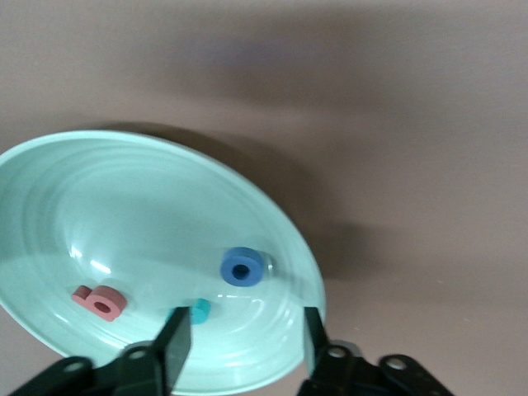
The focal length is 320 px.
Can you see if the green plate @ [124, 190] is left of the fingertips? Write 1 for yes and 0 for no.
1
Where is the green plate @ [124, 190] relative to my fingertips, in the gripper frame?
66 mm left; 68 mm up; 13 mm forward
